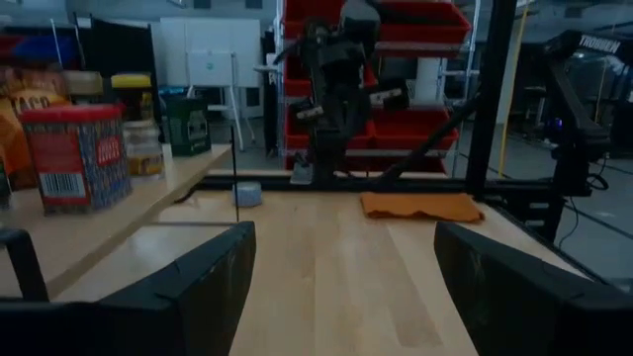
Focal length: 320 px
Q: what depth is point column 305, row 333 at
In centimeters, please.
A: I'd estimate 34.0 cm.
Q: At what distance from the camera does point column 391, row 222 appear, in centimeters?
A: Maybe 60.8 cm.
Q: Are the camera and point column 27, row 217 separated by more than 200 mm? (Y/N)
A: Y
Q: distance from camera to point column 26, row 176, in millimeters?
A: Around 323 mm.
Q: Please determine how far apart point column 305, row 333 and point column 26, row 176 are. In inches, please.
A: About 13.0 in apart.
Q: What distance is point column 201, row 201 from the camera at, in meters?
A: 0.706 m or so.
